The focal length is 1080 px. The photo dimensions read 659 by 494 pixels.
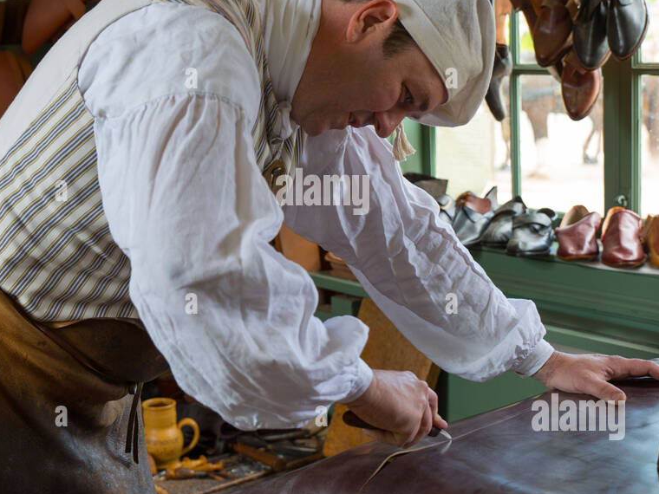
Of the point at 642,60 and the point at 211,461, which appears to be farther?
the point at 211,461

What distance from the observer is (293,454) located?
3.75 metres

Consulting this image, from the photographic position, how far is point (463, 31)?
4.74 feet

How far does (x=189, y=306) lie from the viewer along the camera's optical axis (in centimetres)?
117

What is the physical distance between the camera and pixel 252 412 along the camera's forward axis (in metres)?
1.26

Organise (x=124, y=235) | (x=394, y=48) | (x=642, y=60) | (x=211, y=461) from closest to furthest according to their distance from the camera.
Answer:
1. (x=124, y=235)
2. (x=394, y=48)
3. (x=642, y=60)
4. (x=211, y=461)

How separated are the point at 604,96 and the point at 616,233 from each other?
459mm

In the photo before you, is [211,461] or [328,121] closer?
[328,121]

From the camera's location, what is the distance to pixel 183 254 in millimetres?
1155

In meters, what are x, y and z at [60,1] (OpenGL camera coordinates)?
(-0.95, 0.86, -3.76)

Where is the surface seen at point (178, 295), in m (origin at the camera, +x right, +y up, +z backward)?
(-0.16, -0.05, -1.17)

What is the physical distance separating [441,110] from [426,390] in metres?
0.44

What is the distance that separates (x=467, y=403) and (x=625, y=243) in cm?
77

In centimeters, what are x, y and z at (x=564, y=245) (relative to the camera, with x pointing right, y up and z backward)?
(70, 0, -321)

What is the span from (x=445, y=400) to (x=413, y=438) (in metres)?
2.17

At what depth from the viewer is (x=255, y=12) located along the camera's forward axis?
1415mm

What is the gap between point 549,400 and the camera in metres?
1.72

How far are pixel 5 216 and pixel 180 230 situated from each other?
0.39 m

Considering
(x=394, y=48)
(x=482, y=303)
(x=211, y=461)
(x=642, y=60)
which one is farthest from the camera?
(x=211, y=461)

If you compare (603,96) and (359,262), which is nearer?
(359,262)

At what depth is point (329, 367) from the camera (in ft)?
4.21

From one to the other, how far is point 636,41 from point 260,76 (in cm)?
175

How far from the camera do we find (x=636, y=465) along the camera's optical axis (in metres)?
1.42
